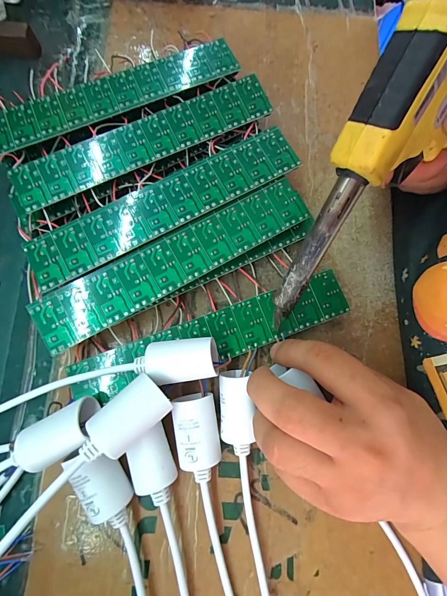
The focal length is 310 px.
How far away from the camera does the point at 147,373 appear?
0.627ft

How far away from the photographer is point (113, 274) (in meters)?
0.215

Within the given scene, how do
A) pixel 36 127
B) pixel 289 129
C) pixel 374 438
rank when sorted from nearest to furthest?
pixel 374 438 < pixel 36 127 < pixel 289 129

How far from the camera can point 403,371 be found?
23.2 cm

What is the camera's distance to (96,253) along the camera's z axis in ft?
0.700

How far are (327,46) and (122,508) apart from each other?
42.4 centimetres

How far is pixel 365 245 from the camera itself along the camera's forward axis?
25.3 centimetres

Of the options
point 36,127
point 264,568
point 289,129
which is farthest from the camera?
point 289,129

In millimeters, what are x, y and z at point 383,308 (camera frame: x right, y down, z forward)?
(127, 8, 242)

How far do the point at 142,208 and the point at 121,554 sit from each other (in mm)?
235

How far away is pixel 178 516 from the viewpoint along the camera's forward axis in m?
0.210

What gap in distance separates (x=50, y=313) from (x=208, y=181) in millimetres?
142

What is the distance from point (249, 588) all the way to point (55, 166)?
1.051 ft

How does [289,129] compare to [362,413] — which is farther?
[289,129]

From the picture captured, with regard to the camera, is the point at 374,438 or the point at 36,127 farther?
the point at 36,127

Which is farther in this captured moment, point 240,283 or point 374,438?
point 240,283

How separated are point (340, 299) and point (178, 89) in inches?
8.07

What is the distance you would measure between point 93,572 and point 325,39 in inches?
18.90

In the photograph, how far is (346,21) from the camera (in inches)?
12.06

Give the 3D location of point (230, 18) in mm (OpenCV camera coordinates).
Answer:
(7, -274, 301)

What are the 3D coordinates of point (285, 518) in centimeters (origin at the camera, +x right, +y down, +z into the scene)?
(4.3, 15.1, 21.1)

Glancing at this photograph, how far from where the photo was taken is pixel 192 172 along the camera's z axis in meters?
0.228

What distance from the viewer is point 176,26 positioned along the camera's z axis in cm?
29.7
